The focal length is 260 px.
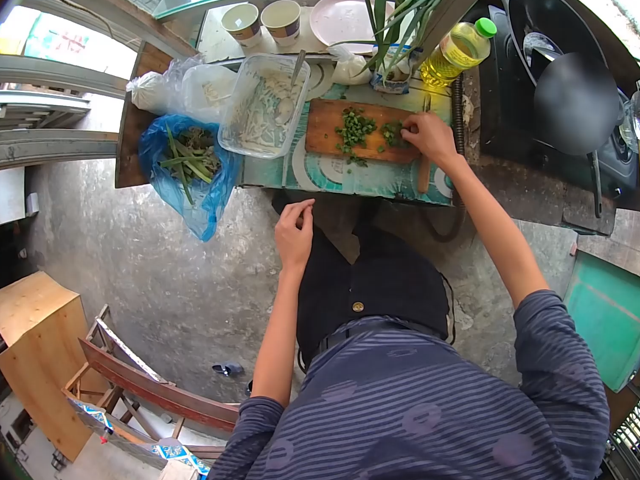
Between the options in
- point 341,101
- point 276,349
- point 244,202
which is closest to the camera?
point 276,349

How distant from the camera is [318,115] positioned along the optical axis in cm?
48.0

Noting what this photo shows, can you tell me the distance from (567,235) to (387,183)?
6.895 feet

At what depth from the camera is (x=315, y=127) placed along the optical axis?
48.6 centimetres

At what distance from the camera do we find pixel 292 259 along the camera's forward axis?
447 mm

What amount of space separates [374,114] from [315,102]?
0.122 m

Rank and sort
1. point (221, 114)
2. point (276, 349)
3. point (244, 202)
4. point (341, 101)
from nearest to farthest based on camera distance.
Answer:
point (276, 349)
point (221, 114)
point (341, 101)
point (244, 202)

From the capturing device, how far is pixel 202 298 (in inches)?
61.34

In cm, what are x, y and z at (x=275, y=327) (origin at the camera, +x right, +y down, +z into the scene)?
(-7.3, 14.0, 40.0)

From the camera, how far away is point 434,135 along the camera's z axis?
15.11 inches

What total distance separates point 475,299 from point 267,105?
5.446 ft

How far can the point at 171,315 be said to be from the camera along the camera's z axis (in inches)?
64.31

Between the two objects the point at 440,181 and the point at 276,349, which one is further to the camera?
the point at 440,181

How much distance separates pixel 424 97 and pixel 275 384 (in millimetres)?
609

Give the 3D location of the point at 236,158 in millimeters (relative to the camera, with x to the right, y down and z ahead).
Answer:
(-164, -156, 474)

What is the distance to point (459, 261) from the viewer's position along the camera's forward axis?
1.397 meters

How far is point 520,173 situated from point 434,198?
0.871 feet

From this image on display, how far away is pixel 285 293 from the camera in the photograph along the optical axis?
428mm

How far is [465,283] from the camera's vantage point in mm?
1452

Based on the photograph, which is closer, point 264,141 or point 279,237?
point 279,237

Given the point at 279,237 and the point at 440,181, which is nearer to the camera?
the point at 279,237

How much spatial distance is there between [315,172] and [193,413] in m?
1.688

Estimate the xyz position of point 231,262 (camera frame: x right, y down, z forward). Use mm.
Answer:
(-512, 130, 1448)
